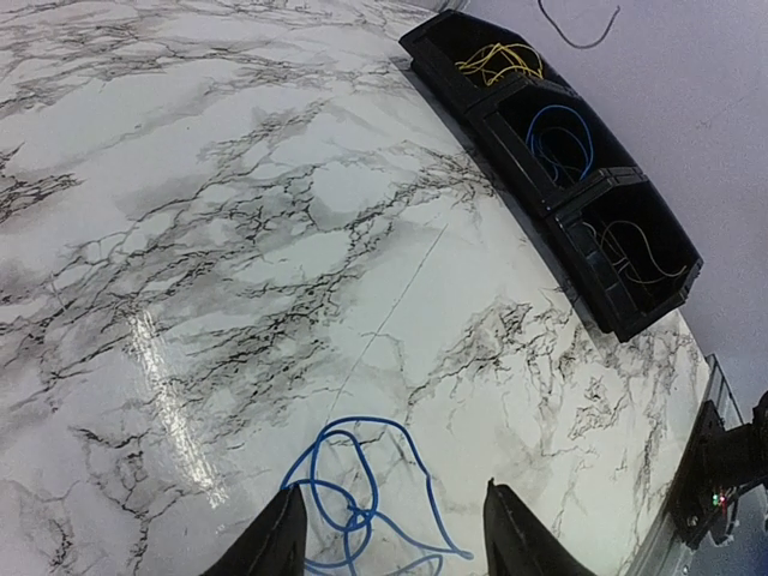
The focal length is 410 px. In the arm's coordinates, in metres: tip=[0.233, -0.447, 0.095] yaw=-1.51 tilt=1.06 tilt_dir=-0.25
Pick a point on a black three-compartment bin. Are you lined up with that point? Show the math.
Black three-compartment bin: pixel (625, 251)
Going straight down, the gripper lands at: (304, 509)
Offset right in the image ~ 0.345 m
Offset up in the image ~ 0.254 m
Image right, in the arm's axes = (cos(yaw), sin(yaw)) = (cos(-1.51), sin(-1.51)) = (0.061, -0.998)
Image up, in the arm's axes = (-sin(yaw), cos(yaw)) = (0.998, 0.061)
Move = offset right * image right + offset up * image up = 0.345 * (0.061, -0.998) + 0.254 * (0.998, 0.061) = (0.275, -0.329) m
New position = tip + move = (0.233, -0.447) + (0.275, -0.329) = (0.508, -0.776) m
Length of the move = sqrt(0.275**2 + (-0.329)**2) = 0.429 m
Lined up (within 0.02 m)? 0.429 >= 0.02, so no
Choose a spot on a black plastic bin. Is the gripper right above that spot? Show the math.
Black plastic bin: pixel (617, 282)
Going straight down, the gripper lands at: (304, 509)
Offset right in the image ~ 0.226 m
Offset up in the image ~ 0.156 m
Image right, in the arm's axes = (cos(yaw), sin(yaw)) = (cos(-1.51), sin(-1.51)) = (0.061, -0.998)
Image up, in the arm's axes = (-sin(yaw), cos(yaw)) = (0.998, 0.061)
Move = offset right * image right + offset up * image up = 0.226 * (0.061, -0.998) + 0.156 * (0.998, 0.061) = (0.169, -0.216) m
New position = tip + move = (0.233, -0.447) + (0.169, -0.216) = (0.402, -0.663) m
Length of the move = sqrt(0.169**2 + (-0.216)**2) = 0.274 m
Lined up (within 0.02 m)? 0.274 >= 0.02, so no
